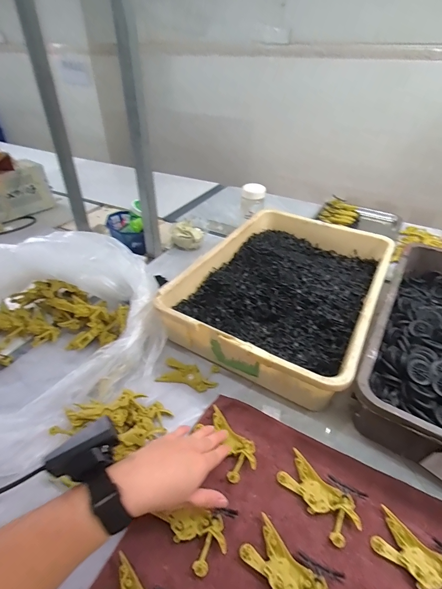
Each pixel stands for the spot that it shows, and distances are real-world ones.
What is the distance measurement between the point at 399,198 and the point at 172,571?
222.4cm

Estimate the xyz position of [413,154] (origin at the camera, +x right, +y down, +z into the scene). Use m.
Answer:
(1.119, -0.814, 1.797)

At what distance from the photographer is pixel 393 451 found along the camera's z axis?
0.447 m

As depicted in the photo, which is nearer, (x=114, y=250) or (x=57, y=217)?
(x=114, y=250)

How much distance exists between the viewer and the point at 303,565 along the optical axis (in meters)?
0.341

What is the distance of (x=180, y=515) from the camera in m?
0.375

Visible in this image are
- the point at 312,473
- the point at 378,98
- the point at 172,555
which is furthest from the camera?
the point at 378,98

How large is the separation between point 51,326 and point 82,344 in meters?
0.090

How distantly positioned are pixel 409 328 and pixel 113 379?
0.537 meters

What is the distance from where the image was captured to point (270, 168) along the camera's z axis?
2.004m

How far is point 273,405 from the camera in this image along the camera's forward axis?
50.9cm

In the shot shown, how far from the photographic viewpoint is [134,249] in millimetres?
865

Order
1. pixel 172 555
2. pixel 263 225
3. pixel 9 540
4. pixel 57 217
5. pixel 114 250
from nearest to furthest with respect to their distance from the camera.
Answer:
1. pixel 9 540
2. pixel 172 555
3. pixel 114 250
4. pixel 263 225
5. pixel 57 217

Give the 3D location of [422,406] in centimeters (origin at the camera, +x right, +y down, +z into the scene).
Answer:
(29.0, 16.1, 44.5)

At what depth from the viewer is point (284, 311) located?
24.80 inches

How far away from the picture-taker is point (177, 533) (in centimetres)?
36.1

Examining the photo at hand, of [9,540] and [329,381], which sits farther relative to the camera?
[329,381]

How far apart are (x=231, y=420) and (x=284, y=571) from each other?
0.185 meters

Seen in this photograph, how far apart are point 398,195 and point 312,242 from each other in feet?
4.892

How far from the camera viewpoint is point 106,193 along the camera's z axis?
1.547m

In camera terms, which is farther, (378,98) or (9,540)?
(378,98)

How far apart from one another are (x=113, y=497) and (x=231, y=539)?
0.162 m

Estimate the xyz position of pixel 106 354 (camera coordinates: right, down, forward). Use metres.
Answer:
(-0.189, 0.098, 0.511)
